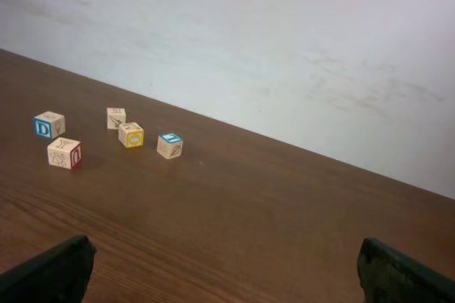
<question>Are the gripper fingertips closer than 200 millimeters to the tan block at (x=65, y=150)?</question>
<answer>No</answer>
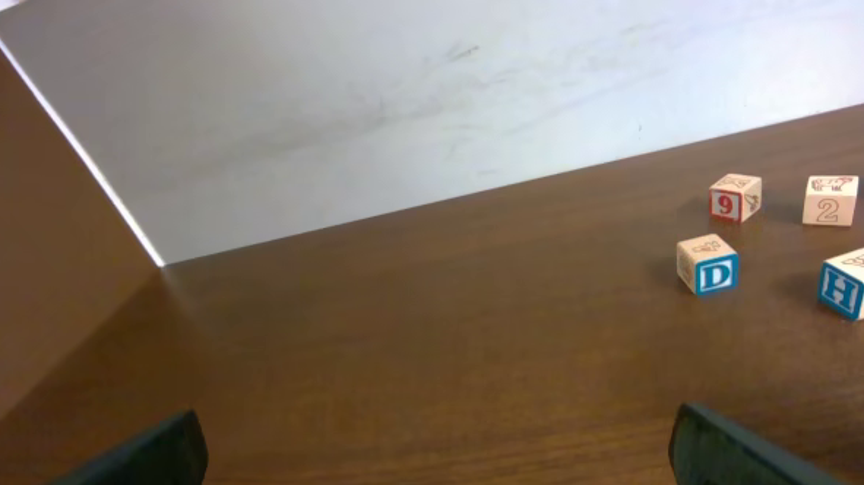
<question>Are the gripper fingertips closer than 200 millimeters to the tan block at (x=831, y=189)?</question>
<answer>No</answer>
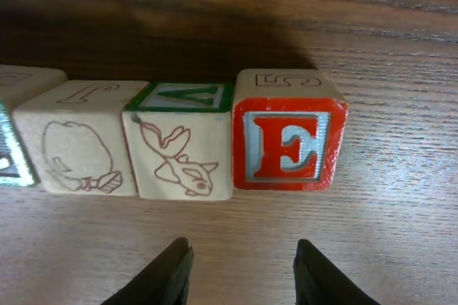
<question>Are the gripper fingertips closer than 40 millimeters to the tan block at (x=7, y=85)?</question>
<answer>No</answer>
